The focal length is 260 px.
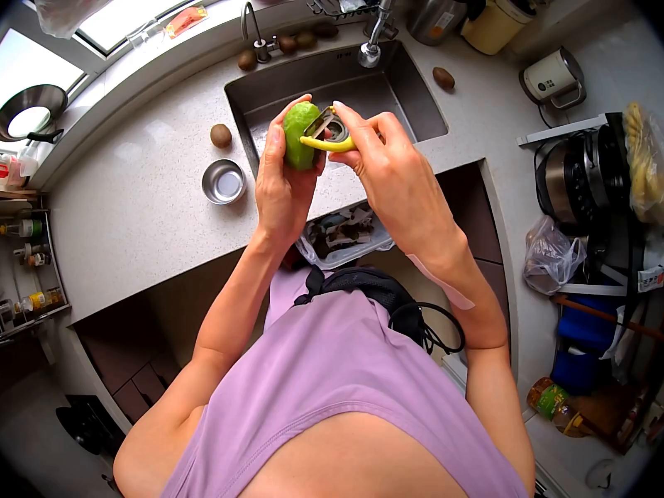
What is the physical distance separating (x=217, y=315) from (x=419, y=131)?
2.762ft

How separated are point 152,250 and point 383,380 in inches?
25.67

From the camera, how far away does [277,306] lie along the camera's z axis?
0.505 m

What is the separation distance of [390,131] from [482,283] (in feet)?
0.597

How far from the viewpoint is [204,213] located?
1.904 feet

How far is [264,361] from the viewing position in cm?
26.1

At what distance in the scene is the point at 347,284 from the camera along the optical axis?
48.4 centimetres

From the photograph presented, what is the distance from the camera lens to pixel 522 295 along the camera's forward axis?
66.8 cm

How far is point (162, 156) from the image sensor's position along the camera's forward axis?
55.0 centimetres

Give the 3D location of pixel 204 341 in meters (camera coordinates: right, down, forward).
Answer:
(-0.180, 0.133, 0.313)

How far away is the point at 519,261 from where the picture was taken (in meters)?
0.664

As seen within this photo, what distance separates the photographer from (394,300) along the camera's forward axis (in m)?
0.442

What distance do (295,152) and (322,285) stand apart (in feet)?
1.006

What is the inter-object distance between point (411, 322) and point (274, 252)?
289 mm

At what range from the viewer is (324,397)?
21.6 centimetres

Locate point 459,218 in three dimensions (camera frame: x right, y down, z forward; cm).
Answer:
(49.6, -11.4, 89.7)

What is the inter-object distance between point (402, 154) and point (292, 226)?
0.467ft

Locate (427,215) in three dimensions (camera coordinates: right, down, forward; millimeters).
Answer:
(75, -26, 190)
